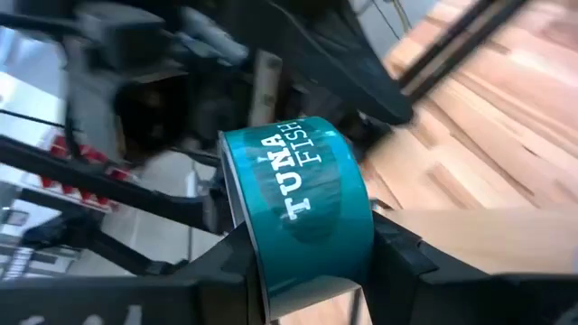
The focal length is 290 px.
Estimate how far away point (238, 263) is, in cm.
6.3
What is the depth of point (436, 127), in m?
0.511
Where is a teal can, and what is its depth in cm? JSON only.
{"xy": [295, 186], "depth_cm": 8.0}
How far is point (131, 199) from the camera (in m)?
0.533
